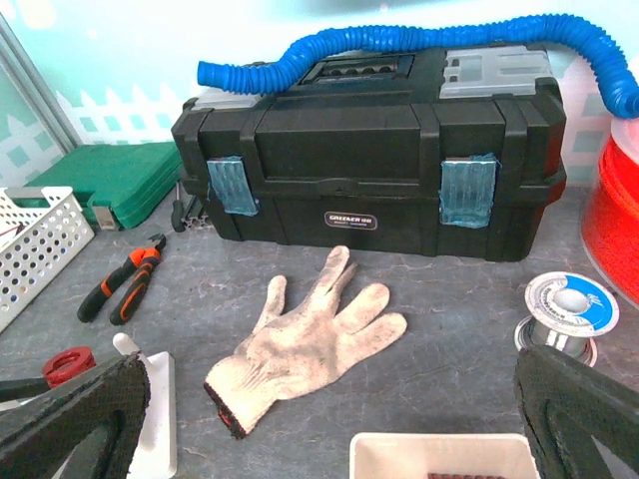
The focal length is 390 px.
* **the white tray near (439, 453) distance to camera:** 24.7 cm.
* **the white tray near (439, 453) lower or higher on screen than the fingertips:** Lower.
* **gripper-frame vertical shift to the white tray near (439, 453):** Down by 16.3 cm.
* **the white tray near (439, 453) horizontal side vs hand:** Right.
